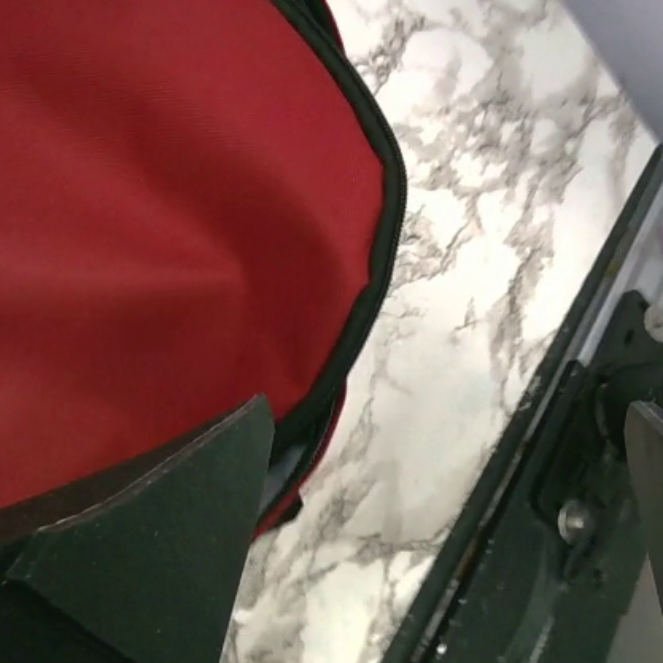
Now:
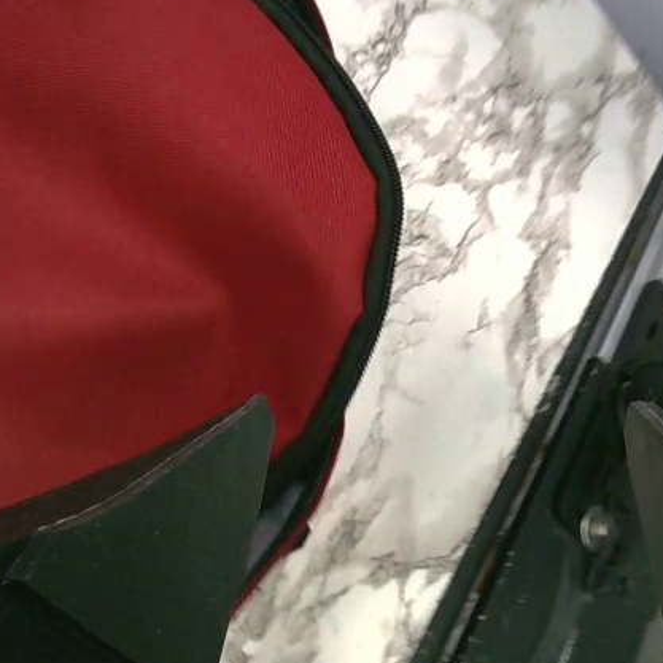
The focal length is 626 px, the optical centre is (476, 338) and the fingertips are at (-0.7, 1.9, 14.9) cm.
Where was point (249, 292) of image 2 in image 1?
[262, 266]
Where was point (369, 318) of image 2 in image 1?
[373, 291]
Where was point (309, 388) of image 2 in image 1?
[314, 356]
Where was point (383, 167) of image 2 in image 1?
[390, 156]
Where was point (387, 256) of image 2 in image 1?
[389, 235]
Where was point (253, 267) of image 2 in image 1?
[267, 243]
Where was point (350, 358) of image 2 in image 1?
[354, 328]
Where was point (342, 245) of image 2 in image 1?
[350, 224]
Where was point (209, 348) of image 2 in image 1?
[221, 317]
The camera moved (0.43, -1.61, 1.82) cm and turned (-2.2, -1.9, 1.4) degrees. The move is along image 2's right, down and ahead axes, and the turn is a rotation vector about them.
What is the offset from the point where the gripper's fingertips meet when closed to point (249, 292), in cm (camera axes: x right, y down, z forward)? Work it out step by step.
In image 1: (262, 266)
Lens distortion: small
Corrected for the turn = (262, 266) rotated by (2.2, 1.9, -1.4) degrees = (282, 247)
Disparity in y = 247 − 292 = -45 px
Pixels from centre = 247 − 338 = -91 px
Depth = (focal length × move down − pixels from centre × move ahead) / disparity = (626 × (-1.61) − (-91) × 1.82) / (-45) = (-1007.86 − (-165.62)) / (-45) = -842.24 / (-45) = 18.7 cm
Right of the camera = (x − centre x) × depth / focal length = (249 − 476) × 18.7 / 626 = -6.8 cm
Down from the camera = (y − centre y) × depth / focal length = (292 − 338) × 18.7 / 626 = -1.4 cm
From the fingertips = (right, down, depth) − fingertips = (-6.8, -1.4, 18.7) − (-0.7, 1.9, 14.9) = (-6.1, -3.3, 3.8) cm
Would closing now pinch that exact spot? no
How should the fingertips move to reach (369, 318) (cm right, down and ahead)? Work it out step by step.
In image 1: (373, 291)
Lens distortion: small
Corrected for the turn = (373, 291) rotated by (2.2, 1.9, -1.4) degrees = (392, 269)
Disparity in y = 269 − 318 = -49 px
Pixels from centre = 269 − 338 = -69 px
Depth = (focal length × move down − pixels from centre × move ahead) / disparity = (626 × (-1.61) − (-69) × 1.82) / (-49) = (-1007.86 − (-125.58)) / (-49) = -882.28 / (-49) = 18.0 cm
Right of the camera = (x − centre x) × depth / focal length = (369 − 476) × 18.0 / 626 = -3.1 cm
Down from the camera = (y − centre y) × depth / focal length = (318 − 338) × 18.0 / 626 = -0.6 cm
From the fingertips = (right, down, depth) − fingertips = (-3.1, -0.6, 18.0) − (-0.7, 1.9, 14.9) = (-2.4, -2.5, 3.1) cm
Would closing now pinch that exact spot? no
